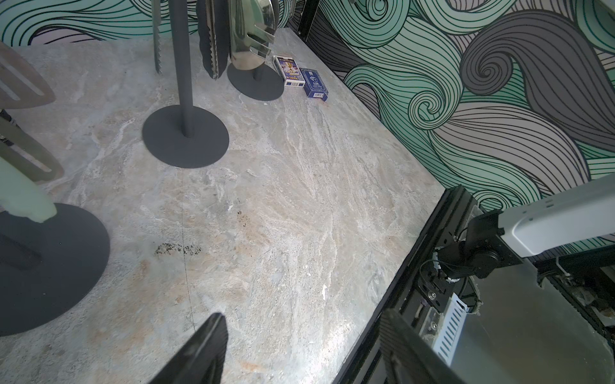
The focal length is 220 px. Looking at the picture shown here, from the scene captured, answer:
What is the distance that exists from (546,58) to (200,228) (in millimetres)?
760

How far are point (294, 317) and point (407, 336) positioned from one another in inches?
11.21

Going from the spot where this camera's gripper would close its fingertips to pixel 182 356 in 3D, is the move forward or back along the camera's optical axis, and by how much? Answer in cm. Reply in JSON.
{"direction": "back", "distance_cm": 2.7}

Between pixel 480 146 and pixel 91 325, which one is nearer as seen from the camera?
pixel 91 325

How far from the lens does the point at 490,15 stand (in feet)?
1.585

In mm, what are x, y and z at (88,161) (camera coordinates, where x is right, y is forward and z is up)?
(-321, 321, 48)

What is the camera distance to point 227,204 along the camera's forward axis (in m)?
0.368

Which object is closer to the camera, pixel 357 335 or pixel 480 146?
pixel 357 335

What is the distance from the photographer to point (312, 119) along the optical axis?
0.562 metres

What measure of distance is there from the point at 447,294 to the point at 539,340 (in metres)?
0.274

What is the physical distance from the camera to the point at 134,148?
0.355m

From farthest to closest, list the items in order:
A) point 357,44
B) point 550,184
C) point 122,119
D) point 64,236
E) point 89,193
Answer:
point 357,44 → point 550,184 → point 122,119 → point 89,193 → point 64,236

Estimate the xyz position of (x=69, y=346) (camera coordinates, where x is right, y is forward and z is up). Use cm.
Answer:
(-25.1, 23.0, -15.1)

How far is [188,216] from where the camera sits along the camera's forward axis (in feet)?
1.103

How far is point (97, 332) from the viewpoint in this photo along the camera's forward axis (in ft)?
0.793

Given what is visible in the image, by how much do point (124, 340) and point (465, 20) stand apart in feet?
2.786

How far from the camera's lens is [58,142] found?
1.040 feet

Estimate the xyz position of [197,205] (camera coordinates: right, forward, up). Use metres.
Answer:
(-0.171, 0.348, -0.015)

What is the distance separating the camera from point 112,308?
0.256 metres

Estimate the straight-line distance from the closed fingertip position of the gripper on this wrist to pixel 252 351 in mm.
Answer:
249

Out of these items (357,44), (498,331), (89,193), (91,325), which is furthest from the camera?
(357,44)

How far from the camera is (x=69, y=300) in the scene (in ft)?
0.802

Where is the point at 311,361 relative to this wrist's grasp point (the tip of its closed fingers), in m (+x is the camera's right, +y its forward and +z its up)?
(0.011, 0.212, -0.171)

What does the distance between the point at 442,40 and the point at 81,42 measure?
80.2 cm

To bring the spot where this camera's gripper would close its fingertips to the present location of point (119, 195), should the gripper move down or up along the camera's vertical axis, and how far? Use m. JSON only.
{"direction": "up", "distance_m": 0.051}

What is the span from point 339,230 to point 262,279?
174 mm
